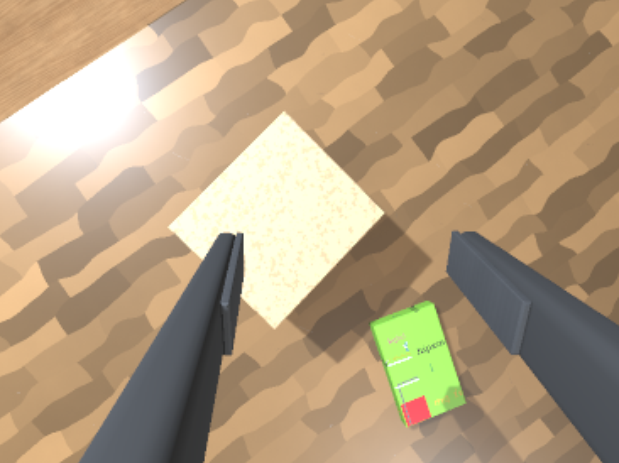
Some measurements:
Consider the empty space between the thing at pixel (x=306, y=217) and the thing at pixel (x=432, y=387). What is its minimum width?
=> around 7.4 cm
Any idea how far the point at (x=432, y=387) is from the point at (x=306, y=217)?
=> around 18.8 cm
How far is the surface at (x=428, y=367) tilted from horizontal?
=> around 0 deg
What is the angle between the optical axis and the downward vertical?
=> around 12 deg
